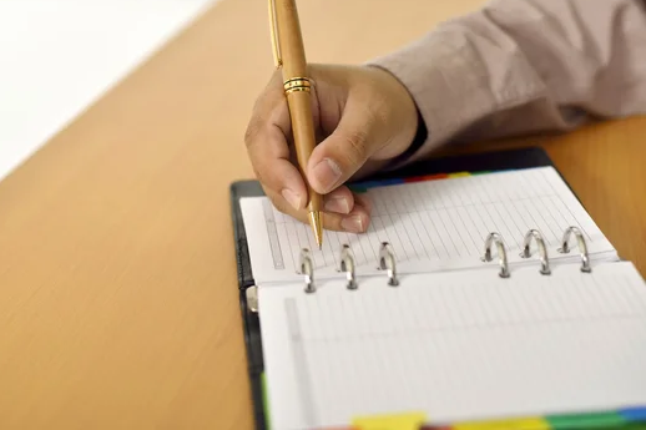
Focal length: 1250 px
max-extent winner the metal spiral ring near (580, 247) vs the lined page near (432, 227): lined page
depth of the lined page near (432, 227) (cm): 59.7
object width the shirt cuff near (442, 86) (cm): 6.5
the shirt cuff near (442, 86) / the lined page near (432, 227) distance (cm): 9.8
